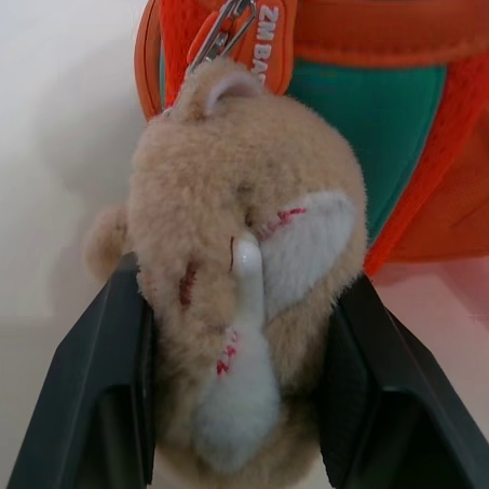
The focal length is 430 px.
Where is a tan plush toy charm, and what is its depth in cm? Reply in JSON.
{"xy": [240, 221], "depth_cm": 6.8}
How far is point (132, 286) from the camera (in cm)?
6.9
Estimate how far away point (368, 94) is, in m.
0.085
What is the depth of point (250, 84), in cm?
8.0
